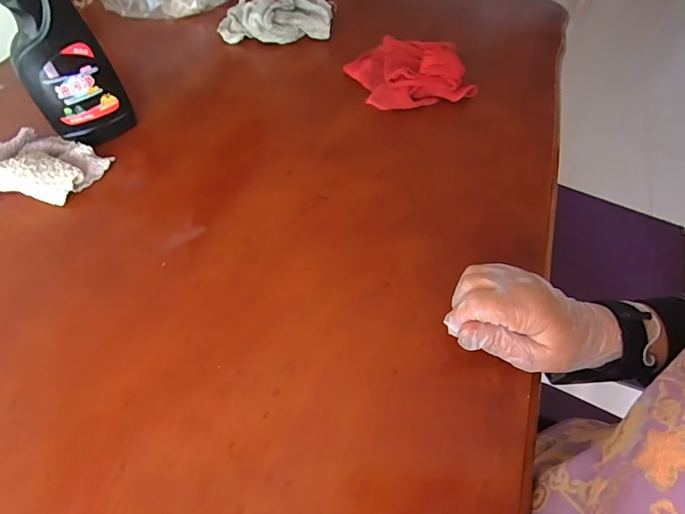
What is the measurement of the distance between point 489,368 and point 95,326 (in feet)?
1.143

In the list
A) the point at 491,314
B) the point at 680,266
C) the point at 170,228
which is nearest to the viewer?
the point at 491,314

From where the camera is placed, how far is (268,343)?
357 millimetres

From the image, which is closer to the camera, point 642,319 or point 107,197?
point 642,319

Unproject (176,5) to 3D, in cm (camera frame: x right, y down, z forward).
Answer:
(-26.5, -40.3, 66.2)

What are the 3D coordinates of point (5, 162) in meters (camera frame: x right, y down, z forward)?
(-0.345, -0.097, 0.427)

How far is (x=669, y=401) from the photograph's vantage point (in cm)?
21.8

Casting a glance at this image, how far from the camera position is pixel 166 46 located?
2.323 feet

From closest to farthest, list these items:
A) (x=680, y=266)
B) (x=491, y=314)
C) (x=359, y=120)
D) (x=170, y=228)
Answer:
(x=491, y=314) → (x=170, y=228) → (x=359, y=120) → (x=680, y=266)

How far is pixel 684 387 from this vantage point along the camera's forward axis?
21.6cm

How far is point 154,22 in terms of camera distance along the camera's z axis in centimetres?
67.9

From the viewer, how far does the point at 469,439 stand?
30.9 centimetres

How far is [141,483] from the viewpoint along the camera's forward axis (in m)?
0.297

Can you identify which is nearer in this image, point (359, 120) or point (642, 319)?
point (642, 319)

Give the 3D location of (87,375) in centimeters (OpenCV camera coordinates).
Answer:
(-21.4, 10.0, 34.5)

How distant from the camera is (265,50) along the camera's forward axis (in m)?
0.631

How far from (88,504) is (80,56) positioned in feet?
1.379

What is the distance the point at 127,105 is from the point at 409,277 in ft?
1.300

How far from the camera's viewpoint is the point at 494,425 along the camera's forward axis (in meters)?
0.313

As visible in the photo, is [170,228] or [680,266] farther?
[680,266]

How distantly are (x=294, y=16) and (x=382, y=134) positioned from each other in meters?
0.254

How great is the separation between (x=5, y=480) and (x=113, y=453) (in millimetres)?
76

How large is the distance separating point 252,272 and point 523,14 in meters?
0.674
